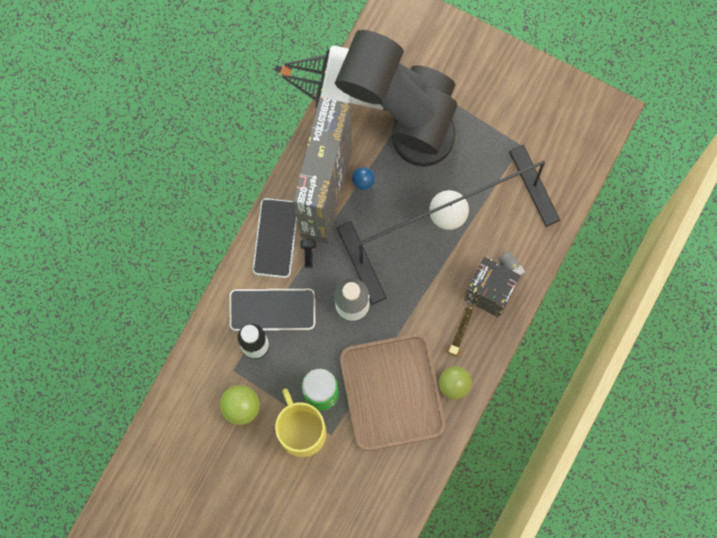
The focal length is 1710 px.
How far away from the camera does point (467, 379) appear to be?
3.086 meters

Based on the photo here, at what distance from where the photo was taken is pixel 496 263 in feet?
10.018

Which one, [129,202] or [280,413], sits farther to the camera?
[129,202]

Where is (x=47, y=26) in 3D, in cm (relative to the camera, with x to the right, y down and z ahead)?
(-75.0, -58.4, 411.6)

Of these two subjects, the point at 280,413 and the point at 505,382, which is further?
the point at 505,382

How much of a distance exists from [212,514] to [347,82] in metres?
0.823

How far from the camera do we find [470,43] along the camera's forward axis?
10.690ft

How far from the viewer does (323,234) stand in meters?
3.112

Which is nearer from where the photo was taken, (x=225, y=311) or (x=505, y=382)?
(x=225, y=311)

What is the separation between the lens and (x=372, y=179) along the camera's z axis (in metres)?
3.175

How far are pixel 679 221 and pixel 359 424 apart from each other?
0.684 meters

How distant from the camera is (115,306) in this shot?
156.85 inches

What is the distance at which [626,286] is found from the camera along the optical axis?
3.639 meters

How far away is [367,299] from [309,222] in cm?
17.0

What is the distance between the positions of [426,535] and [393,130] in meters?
1.105

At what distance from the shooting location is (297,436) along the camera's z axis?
10.219 ft

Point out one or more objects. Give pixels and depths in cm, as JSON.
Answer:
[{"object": "bottle", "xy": [351, 299], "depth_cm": 302.1}, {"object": "ball", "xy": [363, 178], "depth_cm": 316.6}]

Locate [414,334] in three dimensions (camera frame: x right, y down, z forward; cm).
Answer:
(10.3, 12.0, 315.3)
